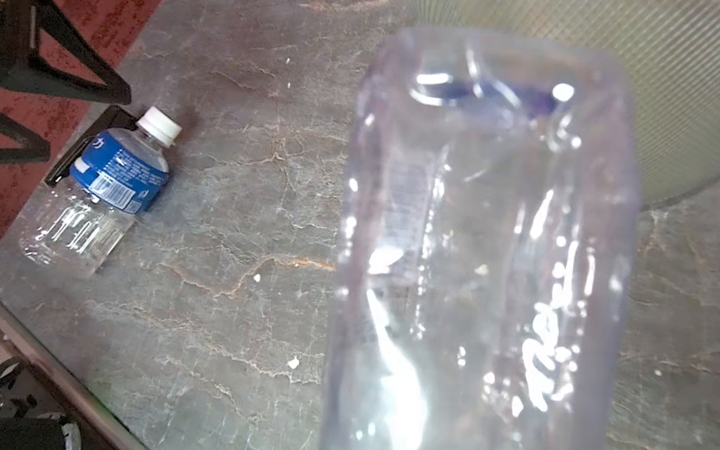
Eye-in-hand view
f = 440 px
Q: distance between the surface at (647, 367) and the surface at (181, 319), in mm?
367
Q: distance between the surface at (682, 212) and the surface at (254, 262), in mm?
332
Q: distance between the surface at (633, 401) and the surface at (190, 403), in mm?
329
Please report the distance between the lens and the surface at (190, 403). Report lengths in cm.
37.6
